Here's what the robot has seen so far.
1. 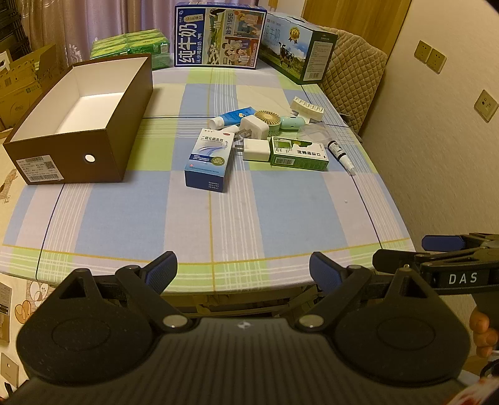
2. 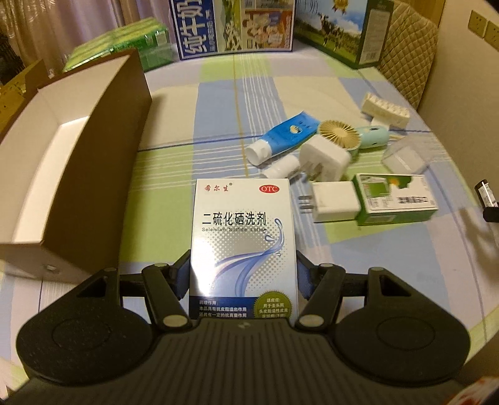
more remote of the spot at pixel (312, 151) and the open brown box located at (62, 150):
open brown box located at (62, 150)
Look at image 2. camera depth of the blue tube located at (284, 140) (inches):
11.9
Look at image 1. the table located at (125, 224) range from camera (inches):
12.6
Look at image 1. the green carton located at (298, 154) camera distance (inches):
17.0
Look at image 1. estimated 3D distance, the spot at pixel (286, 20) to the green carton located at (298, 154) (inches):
20.6
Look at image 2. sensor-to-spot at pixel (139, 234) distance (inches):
9.7
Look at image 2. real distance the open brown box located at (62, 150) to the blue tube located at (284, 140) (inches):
15.6
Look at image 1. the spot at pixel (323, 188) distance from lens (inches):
17.0
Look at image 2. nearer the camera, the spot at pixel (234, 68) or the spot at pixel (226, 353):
spot at pixel (226, 353)
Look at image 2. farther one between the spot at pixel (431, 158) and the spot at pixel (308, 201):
spot at pixel (431, 158)
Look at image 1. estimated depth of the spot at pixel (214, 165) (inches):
14.5
